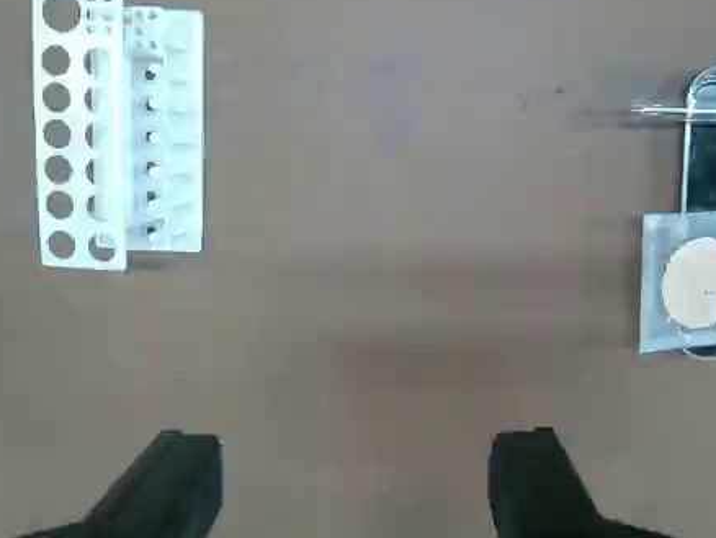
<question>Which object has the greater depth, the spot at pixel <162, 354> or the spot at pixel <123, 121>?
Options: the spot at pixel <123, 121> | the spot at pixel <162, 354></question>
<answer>the spot at pixel <162, 354></answer>
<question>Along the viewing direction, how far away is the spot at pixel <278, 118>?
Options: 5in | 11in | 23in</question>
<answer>23in</answer>
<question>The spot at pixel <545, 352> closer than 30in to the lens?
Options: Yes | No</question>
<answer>Yes</answer>
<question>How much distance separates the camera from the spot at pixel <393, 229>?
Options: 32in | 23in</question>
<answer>23in</answer>
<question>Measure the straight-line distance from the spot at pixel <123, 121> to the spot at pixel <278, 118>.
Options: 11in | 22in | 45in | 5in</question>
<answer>5in</answer>
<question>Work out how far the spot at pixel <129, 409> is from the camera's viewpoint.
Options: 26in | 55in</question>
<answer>26in</answer>
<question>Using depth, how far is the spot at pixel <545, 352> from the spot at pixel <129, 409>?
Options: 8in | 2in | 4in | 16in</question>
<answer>16in</answer>
